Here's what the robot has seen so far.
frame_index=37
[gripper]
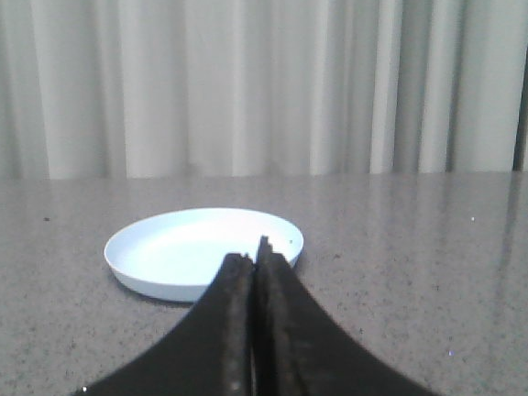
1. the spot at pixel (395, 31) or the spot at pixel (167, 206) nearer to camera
the spot at pixel (167, 206)
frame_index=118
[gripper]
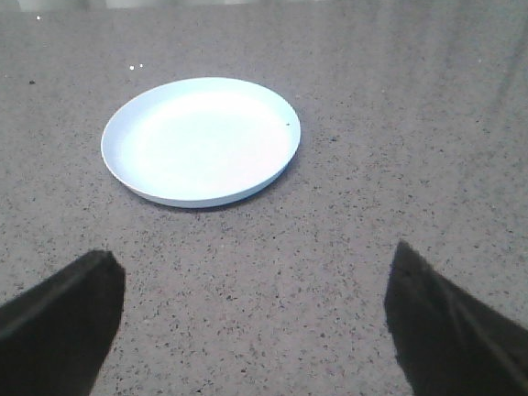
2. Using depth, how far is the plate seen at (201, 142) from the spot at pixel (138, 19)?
~31.5 cm
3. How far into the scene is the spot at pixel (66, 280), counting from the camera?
~8.9 cm
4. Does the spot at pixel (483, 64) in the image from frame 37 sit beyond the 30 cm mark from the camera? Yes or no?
yes
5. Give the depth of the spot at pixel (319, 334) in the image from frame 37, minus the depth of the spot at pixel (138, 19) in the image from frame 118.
-56.8 cm
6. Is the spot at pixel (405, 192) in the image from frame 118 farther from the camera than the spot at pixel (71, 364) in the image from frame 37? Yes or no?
yes
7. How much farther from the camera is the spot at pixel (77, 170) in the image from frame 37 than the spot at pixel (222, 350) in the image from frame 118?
47.1 cm
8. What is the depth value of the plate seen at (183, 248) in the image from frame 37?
~46.2 cm
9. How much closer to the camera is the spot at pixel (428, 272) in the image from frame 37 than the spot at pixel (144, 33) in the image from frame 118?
20.8 cm
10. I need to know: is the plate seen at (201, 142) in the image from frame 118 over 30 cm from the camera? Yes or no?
yes
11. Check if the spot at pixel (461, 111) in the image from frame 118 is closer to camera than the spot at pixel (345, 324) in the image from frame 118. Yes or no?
no
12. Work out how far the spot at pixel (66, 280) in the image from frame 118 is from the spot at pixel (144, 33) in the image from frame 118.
~59.4 cm
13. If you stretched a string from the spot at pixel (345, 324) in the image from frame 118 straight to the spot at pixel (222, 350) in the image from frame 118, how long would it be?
~8.3 cm
